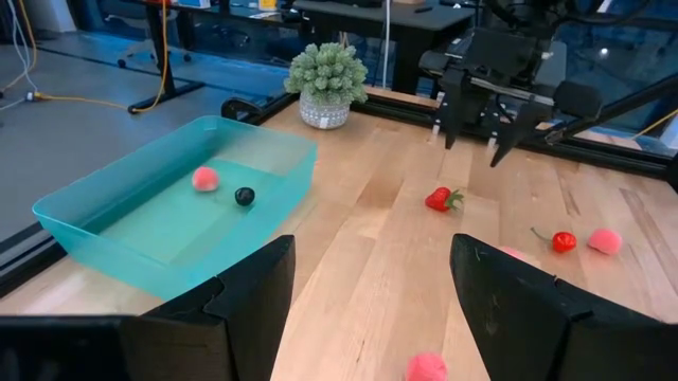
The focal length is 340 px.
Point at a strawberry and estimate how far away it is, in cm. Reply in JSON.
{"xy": [441, 200], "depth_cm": 46.1}
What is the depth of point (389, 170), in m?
0.546
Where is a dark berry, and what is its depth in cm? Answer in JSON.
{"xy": [246, 192], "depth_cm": 43.0}
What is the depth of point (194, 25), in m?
3.689
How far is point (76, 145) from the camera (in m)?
2.413
